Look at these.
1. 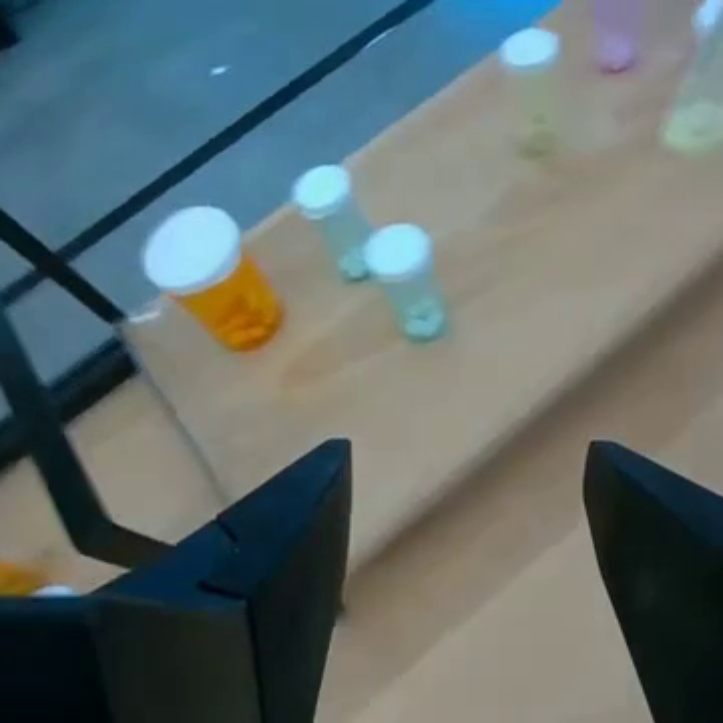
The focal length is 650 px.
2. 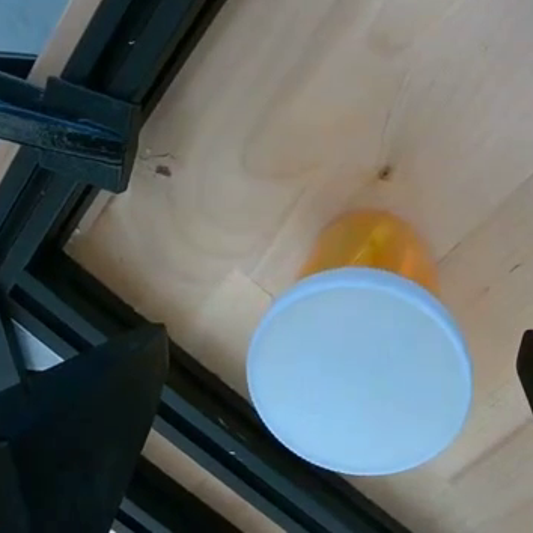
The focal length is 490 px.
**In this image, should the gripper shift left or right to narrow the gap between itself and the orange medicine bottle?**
right

